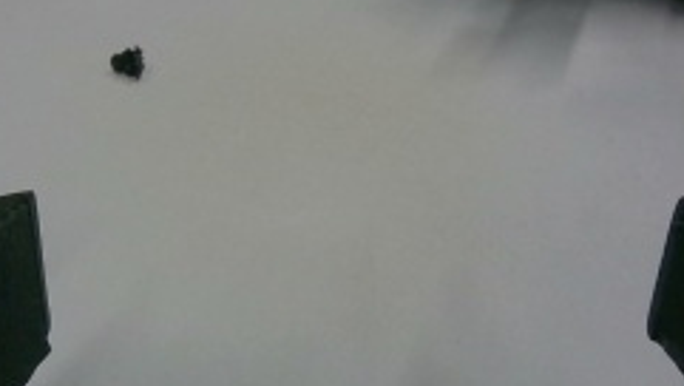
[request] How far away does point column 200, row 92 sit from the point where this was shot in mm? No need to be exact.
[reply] 281 millimeters
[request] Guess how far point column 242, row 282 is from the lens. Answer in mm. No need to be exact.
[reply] 203 millimeters
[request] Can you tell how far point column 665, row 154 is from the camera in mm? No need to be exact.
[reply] 279 millimeters
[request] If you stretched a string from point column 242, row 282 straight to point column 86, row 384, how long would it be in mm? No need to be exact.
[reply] 58 millimeters
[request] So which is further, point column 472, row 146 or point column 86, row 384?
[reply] point column 472, row 146
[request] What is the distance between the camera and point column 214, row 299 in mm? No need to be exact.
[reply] 196 millimeters
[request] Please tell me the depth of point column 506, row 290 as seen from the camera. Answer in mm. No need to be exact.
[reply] 212 millimeters
